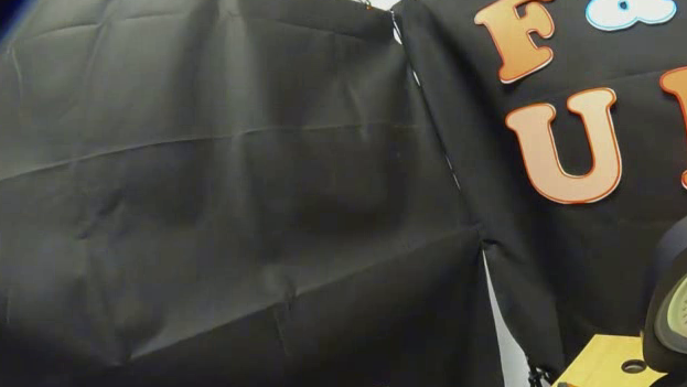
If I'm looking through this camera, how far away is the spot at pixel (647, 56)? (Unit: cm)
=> around 50.4 cm
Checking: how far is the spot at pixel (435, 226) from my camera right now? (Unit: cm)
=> around 97.9 cm
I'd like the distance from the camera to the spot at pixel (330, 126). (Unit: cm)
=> around 87.5 cm
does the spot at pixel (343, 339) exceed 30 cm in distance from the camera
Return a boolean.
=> true
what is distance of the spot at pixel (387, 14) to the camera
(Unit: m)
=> around 1.183 m
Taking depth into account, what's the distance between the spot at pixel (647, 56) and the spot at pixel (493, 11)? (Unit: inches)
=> around 19.6 in
